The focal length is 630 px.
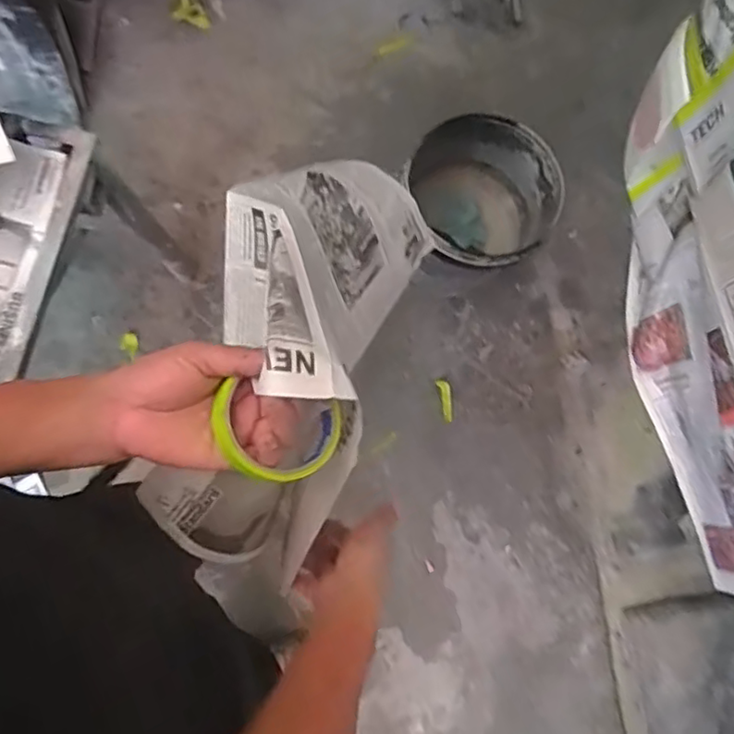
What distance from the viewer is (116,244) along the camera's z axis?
1380 millimetres

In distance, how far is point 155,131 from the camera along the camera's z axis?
1.576 m

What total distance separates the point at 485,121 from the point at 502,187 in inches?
7.35

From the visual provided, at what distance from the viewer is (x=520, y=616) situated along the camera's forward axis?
1332 millimetres

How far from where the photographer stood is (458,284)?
146.6 centimetres

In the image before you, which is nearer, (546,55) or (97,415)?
(97,415)

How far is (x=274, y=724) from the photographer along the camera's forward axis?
398mm

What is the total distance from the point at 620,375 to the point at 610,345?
80mm

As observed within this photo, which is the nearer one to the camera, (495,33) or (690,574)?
(690,574)

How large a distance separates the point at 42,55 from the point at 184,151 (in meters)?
0.362

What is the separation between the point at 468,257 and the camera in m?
1.158

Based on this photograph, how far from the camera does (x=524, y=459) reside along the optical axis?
141.8 centimetres

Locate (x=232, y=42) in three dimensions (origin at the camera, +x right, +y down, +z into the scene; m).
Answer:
(-0.363, -0.874, 1.695)

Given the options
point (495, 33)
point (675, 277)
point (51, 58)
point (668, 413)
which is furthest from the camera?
point (495, 33)

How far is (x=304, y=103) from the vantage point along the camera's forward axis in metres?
1.577

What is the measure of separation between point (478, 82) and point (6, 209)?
1.250 metres

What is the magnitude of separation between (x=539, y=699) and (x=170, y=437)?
3.958 ft

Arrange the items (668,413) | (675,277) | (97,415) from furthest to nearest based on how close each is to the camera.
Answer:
(668,413) > (675,277) > (97,415)

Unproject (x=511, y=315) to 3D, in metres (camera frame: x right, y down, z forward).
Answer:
(0.342, -0.121, 1.484)

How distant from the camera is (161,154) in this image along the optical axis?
156.4cm

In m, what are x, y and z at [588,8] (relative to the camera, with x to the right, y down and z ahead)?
(0.578, -0.936, 1.641)

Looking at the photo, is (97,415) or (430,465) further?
(430,465)

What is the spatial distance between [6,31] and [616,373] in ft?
5.205
